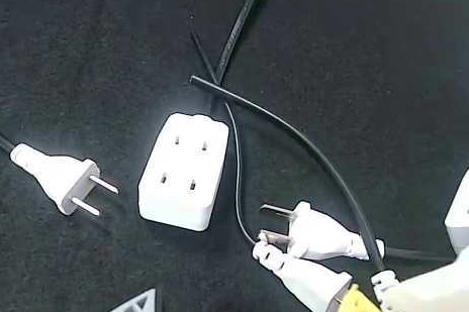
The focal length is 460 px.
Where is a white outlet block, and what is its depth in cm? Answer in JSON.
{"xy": [180, 180], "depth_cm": 18.1}
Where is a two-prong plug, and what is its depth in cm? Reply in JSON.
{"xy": [68, 178], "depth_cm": 19.1}
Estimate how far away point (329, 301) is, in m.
0.166
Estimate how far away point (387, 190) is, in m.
0.207
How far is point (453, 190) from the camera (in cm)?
20.8
